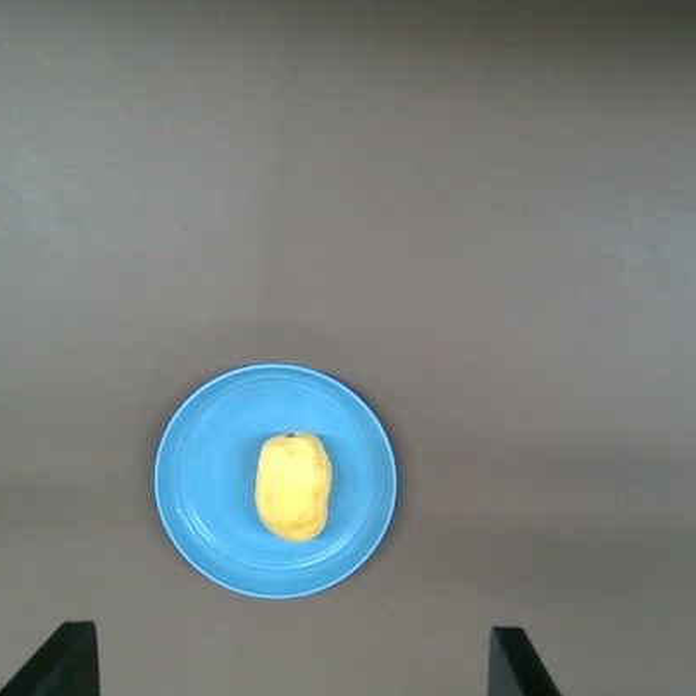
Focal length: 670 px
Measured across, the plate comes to twenty centimetres.
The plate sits fifty-six centimetres from the camera.
